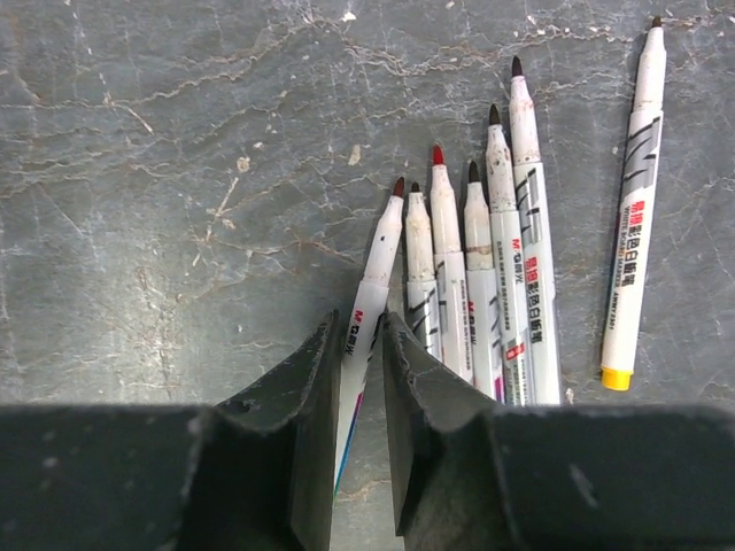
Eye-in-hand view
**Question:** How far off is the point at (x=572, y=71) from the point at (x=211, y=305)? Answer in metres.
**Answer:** 0.149

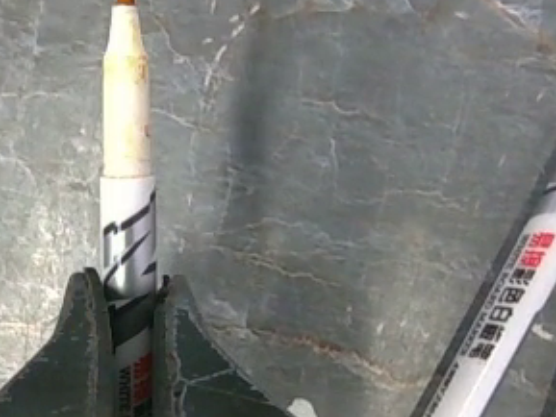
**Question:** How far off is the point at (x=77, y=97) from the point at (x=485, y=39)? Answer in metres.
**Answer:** 0.094

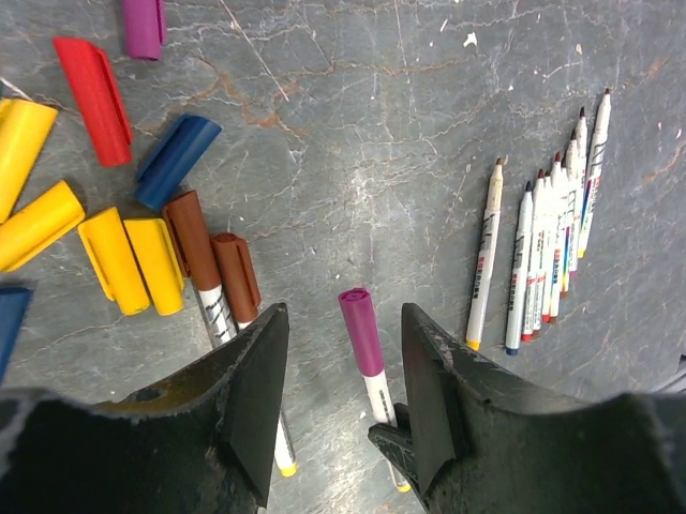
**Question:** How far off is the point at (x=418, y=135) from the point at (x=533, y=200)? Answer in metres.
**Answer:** 0.117

